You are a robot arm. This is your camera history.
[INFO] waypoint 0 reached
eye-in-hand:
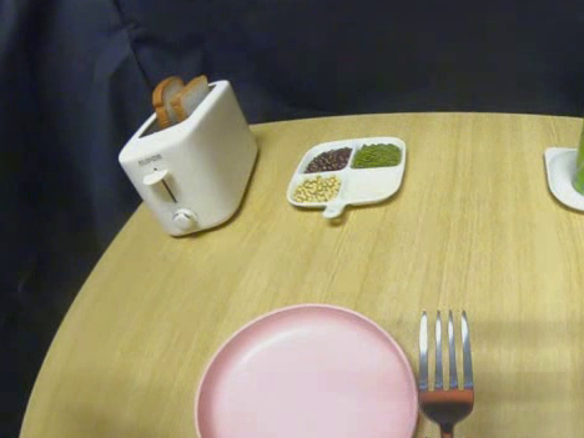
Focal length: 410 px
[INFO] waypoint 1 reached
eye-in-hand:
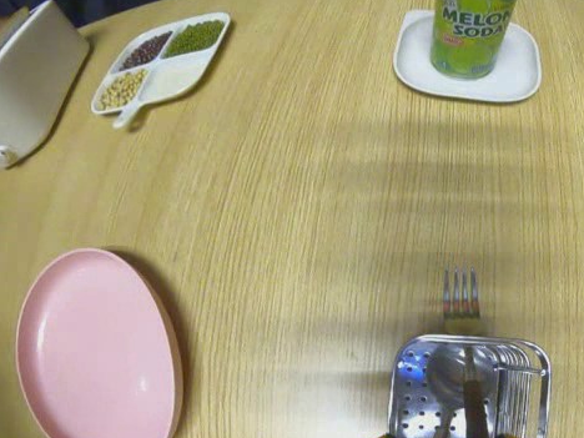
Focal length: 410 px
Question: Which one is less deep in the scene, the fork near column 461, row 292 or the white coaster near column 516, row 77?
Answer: the fork

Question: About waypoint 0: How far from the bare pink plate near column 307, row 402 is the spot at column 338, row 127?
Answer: ~53.8 cm

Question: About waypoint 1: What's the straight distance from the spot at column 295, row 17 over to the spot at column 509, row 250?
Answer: ~38.1 cm

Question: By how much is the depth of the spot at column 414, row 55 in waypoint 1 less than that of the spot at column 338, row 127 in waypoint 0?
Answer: 35.9 cm

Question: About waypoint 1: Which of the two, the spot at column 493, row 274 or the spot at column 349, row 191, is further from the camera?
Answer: the spot at column 349, row 191

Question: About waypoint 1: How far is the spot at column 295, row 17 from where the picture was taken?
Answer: ~43.0 cm

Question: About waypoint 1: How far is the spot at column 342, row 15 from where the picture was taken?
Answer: ~41.3 cm

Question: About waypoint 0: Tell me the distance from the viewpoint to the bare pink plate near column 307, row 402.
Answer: ~31.4 cm

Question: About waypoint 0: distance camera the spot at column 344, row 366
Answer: ~32.7 cm

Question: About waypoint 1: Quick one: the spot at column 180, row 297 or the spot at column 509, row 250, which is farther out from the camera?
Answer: the spot at column 180, row 297

